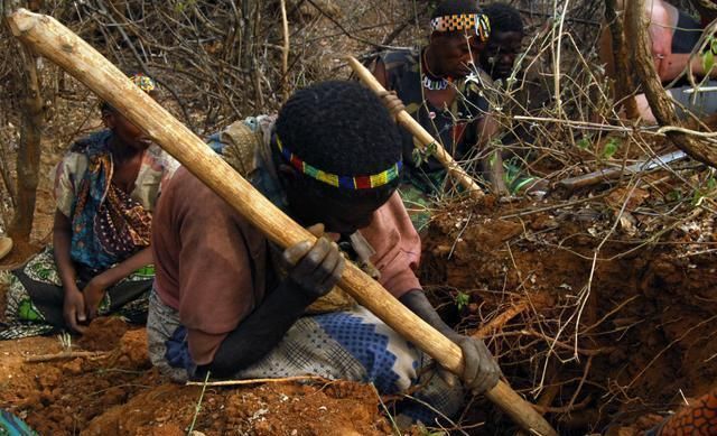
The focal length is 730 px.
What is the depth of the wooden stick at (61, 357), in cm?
322.9
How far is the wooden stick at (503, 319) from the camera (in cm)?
258.0
